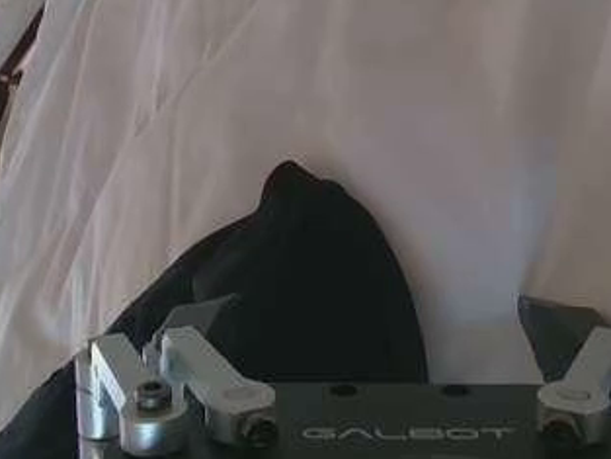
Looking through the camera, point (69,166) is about 57.0 centimeters away.
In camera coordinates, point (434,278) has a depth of 21.5 centimeters.
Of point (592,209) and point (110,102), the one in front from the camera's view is point (592,209).
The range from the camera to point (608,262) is 16.9 centimeters.
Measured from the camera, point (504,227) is 19.8 centimeters away.
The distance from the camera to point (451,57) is 23.4 centimeters.
